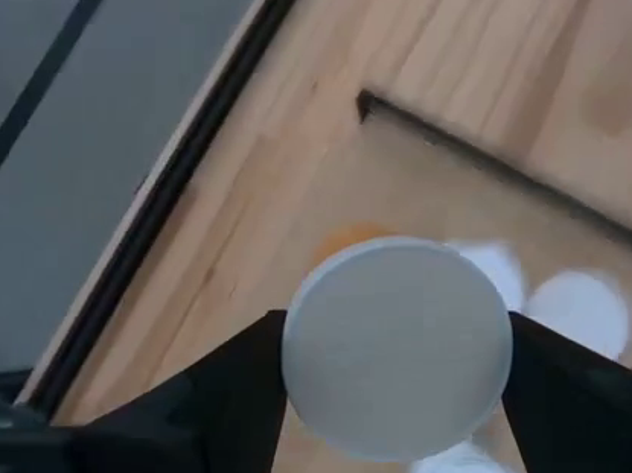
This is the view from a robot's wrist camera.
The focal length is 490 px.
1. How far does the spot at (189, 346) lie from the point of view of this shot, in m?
Maybe 0.460 metres.
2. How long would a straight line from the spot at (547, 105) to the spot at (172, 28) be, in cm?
It comes to 132.5 centimetres.
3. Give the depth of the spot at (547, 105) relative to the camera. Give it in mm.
442 millimetres, roughly.
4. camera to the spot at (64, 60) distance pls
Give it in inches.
About 60.9 inches from the camera.
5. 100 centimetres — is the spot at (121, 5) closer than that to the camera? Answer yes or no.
No.
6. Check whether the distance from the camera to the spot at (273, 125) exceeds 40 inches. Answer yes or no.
No.
